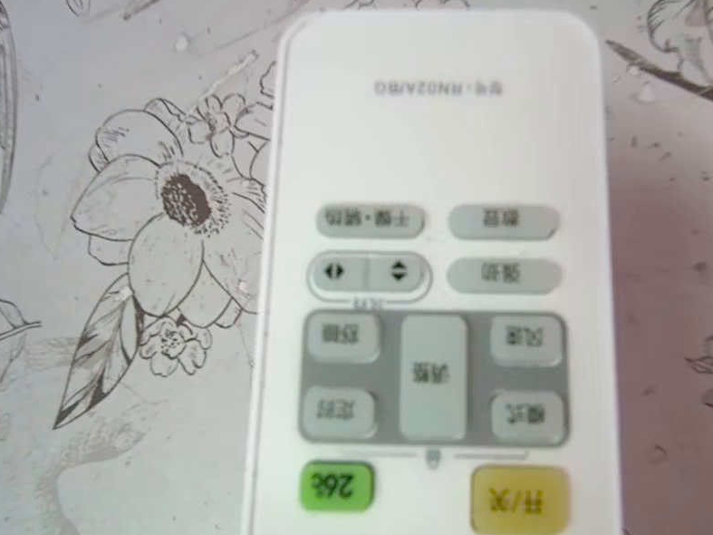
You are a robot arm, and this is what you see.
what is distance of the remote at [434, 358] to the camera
About 3.5 in
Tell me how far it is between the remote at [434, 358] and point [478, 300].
About 0.4 in
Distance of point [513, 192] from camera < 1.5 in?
No
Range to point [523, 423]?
About 3.3 in
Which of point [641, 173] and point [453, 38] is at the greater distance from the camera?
Point [641, 173]
